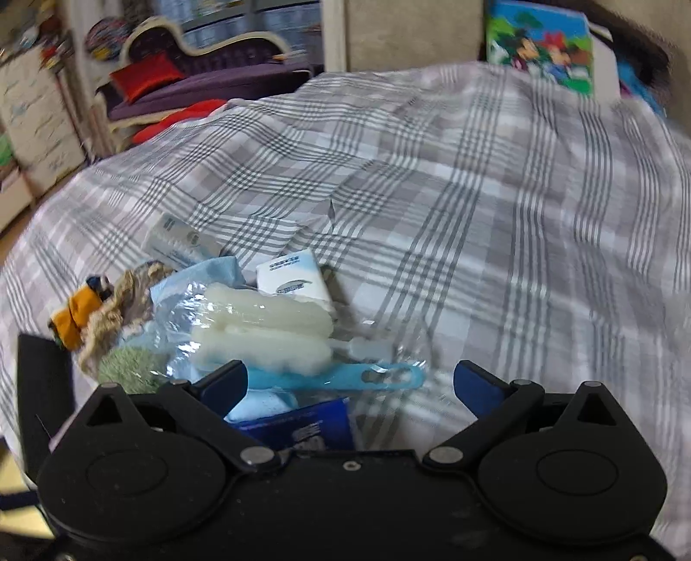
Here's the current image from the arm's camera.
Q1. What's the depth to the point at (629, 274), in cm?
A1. roughly 30.3 centimeters

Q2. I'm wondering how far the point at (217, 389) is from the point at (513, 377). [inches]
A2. roughly 7.7 inches

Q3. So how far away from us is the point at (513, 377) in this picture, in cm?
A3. roughly 20.5 centimeters

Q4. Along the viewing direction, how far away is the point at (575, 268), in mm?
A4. roughly 290 millimeters

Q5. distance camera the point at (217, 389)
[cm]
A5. roughly 9.7 centimeters

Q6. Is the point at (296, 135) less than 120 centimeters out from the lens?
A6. yes

